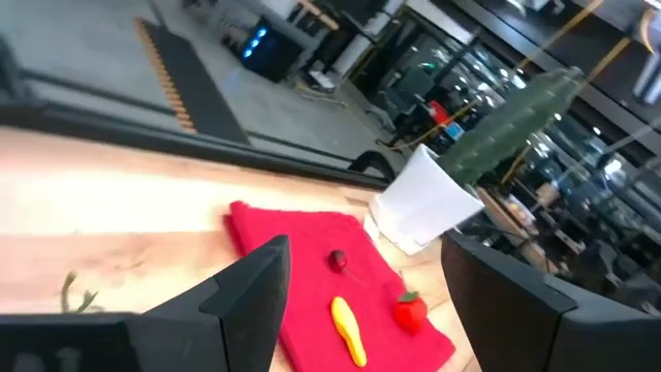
### Compare the strawberry at (410, 308) with the spot at pixel (608, 37): which one is closer to the camera?
strawberry at (410, 308)

### Tell me how far it is between the strawberry at (410, 308) and the spot at pixel (608, 37). Answer in m. No need to be exact. Just the number.
5.12

### Please compare the spot at pixel (77, 19) and the spot at pixel (635, 41) and say which is nearer to the camera.
spot at pixel (77, 19)

### The spot at pixel (506, 212) and the spot at pixel (77, 19): distance in m? No need to be exact. Just the number.
2.71

### Which sits closer to the camera, the spot at pixel (254, 185) or the spot at pixel (506, 212), in this frame?
spot at pixel (254, 185)

### how far between the spot at pixel (254, 185) and the spot at pixel (277, 228)
Answer in m. No need to be exact. Just the number.
0.07

